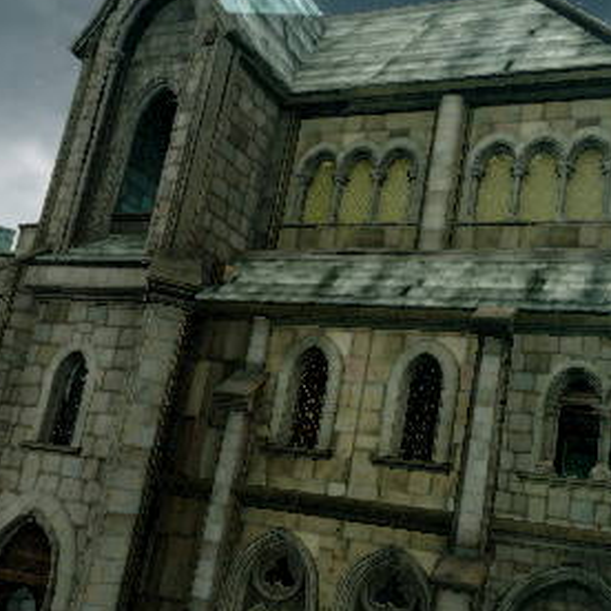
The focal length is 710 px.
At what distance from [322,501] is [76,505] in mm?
4855

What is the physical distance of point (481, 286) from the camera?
41.7 ft

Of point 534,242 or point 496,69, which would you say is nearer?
point 534,242

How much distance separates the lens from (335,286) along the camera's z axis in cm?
1425

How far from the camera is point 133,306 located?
1510cm

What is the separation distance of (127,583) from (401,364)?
631cm

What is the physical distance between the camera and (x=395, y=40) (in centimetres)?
1969

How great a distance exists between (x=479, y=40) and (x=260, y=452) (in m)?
11.6

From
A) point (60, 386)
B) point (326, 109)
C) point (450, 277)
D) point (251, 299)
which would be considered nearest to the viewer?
point (450, 277)

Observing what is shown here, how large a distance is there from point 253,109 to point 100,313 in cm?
564

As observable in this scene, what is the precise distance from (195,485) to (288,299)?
3.92 metres

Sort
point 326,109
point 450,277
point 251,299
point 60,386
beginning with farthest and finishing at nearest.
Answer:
point 326,109 > point 60,386 > point 251,299 > point 450,277

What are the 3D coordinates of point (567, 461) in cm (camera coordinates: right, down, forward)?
(1171, 695, 2964)

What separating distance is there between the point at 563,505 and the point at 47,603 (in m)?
9.48

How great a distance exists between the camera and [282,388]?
13795mm

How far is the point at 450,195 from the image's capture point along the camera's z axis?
14.7 metres

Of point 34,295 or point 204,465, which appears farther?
point 34,295

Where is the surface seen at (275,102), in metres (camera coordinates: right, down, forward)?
(-0.52, -4.71, 17.72)

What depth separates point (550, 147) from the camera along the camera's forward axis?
14.2 metres

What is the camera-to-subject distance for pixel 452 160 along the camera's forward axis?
1489cm

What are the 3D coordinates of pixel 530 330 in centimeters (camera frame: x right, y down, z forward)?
(384, 42, 1162)

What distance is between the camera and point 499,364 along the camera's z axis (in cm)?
1145

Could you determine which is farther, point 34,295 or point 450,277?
point 34,295
